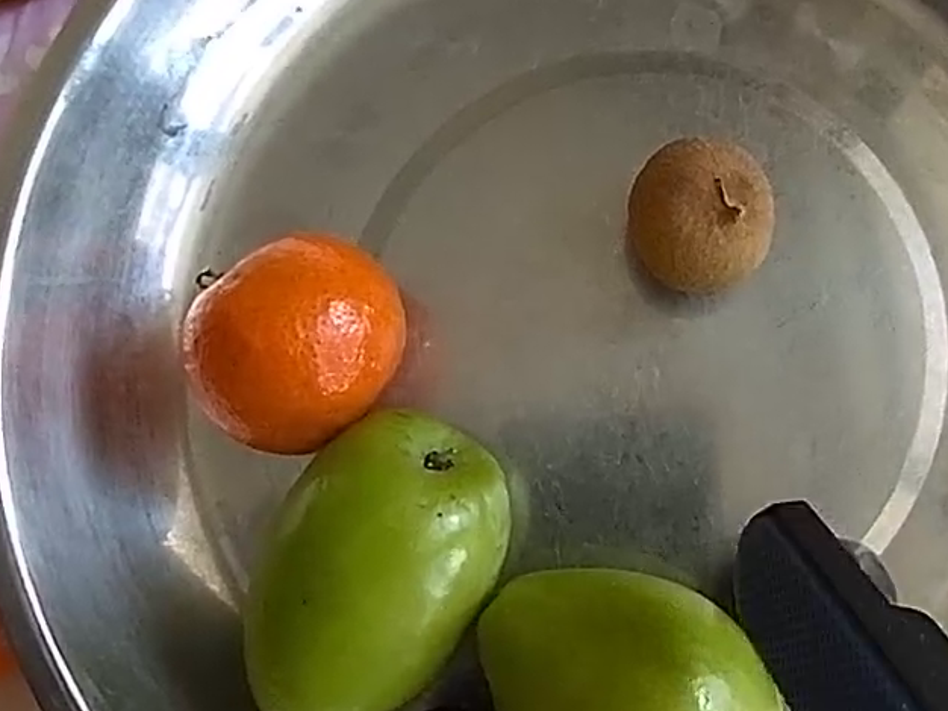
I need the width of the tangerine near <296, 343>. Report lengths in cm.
Just about 4 cm.
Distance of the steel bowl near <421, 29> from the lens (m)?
Maybe 0.19 m.
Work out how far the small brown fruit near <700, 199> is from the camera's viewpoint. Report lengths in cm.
14 cm, roughly.
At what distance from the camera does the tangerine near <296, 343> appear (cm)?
Its depth is about 14 cm.
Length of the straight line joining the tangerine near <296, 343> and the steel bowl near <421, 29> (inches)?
Straight line: 3 in.
